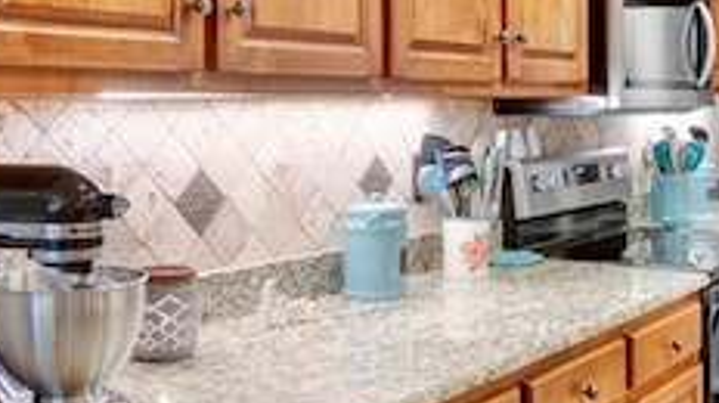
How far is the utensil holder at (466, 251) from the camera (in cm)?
231.4
